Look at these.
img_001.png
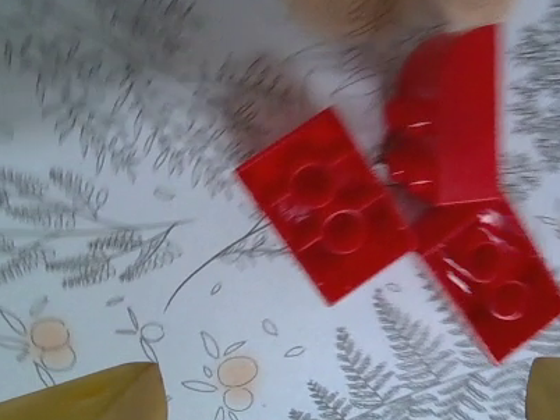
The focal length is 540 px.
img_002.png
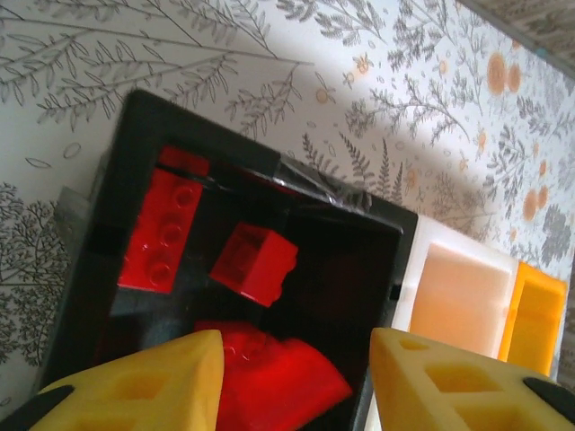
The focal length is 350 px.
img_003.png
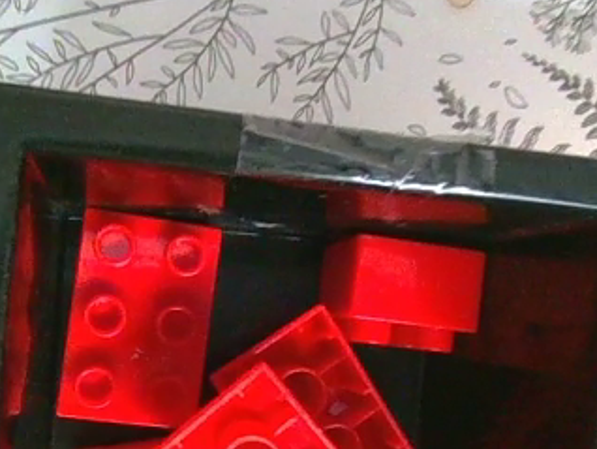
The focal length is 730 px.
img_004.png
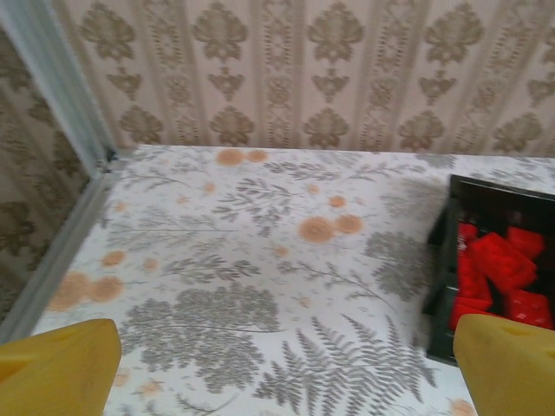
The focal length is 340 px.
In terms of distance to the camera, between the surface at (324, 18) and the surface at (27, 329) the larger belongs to the surface at (324, 18).
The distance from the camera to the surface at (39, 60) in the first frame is 15 cm.
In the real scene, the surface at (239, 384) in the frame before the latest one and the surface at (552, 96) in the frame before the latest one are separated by 14 cm, point to point.
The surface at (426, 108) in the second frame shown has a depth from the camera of 28 cm.
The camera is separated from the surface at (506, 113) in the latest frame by 47 cm.
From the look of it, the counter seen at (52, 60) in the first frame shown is 15 cm from the camera.
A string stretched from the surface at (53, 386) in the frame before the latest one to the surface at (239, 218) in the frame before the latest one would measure 6 cm.
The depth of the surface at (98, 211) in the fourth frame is 45 cm.
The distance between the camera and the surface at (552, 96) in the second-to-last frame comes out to 22 cm.
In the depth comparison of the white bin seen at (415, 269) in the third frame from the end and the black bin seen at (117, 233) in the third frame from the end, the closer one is the black bin.
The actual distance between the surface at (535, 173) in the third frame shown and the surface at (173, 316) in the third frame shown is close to 8 cm.
